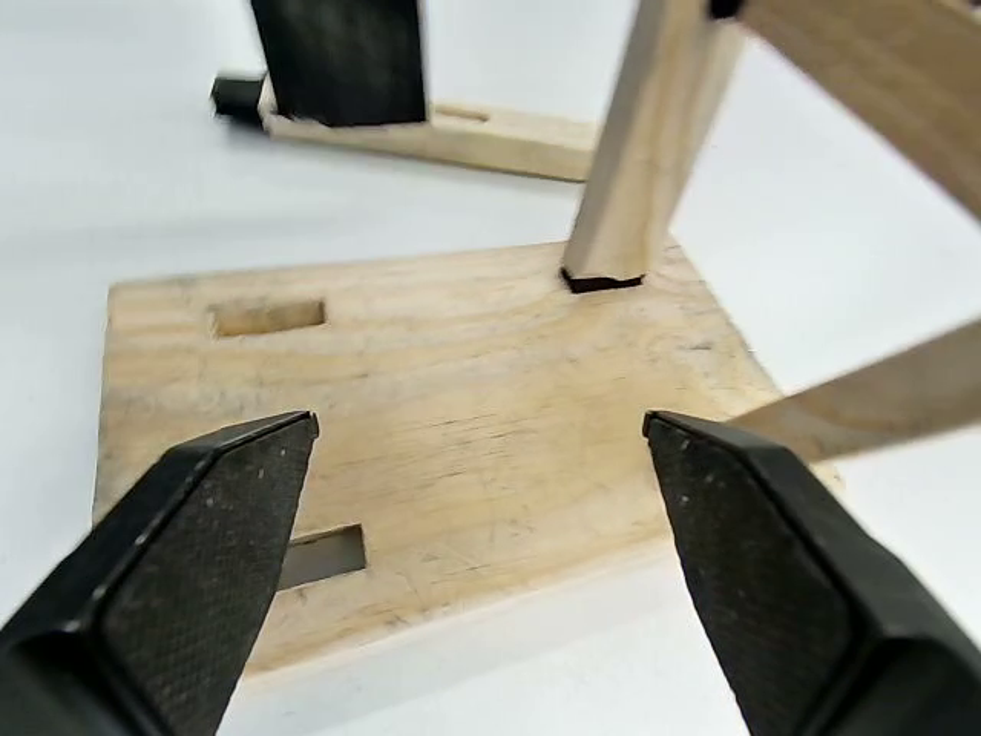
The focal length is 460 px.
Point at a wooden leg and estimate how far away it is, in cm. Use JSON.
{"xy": [679, 60], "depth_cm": 14.3}
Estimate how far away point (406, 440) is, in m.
0.154
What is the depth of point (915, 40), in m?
0.091
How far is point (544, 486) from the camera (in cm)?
15.2
